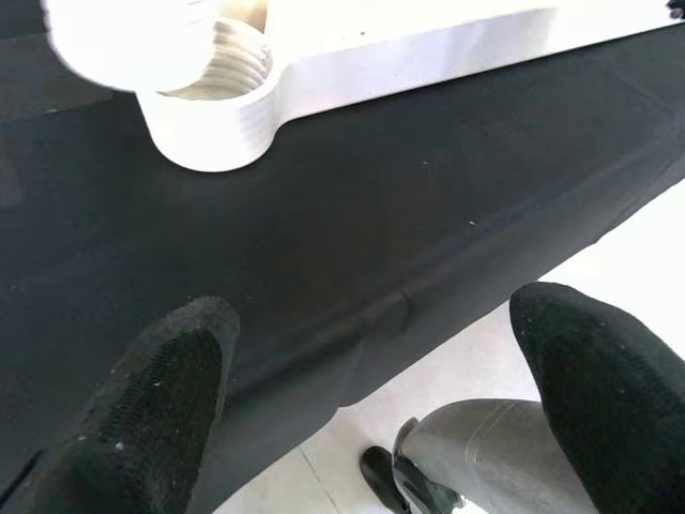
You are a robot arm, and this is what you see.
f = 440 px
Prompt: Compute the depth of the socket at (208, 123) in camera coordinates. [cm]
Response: 20

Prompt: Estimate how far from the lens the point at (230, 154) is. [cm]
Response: 22

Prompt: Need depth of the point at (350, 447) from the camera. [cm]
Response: 79

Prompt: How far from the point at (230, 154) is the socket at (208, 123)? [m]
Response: 0.02

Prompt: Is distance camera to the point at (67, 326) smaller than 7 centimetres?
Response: No

